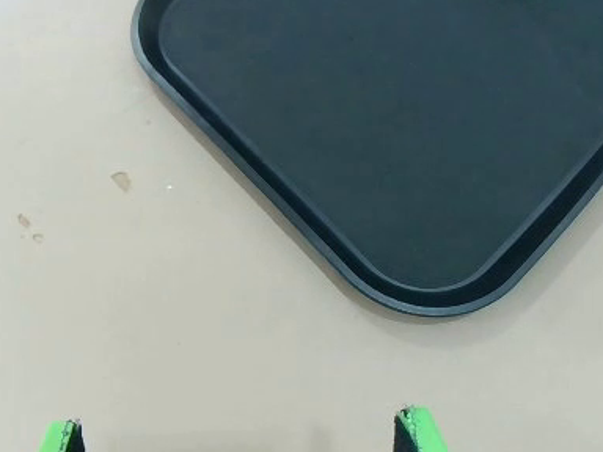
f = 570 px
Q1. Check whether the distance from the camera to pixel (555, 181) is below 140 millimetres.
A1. no

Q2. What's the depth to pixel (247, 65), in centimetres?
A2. 30.1 centimetres

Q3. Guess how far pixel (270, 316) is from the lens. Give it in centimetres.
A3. 26.3 centimetres

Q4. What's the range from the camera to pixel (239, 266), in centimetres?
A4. 27.0 centimetres

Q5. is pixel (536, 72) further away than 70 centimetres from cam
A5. no

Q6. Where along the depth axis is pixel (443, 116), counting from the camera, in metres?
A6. 0.293 metres

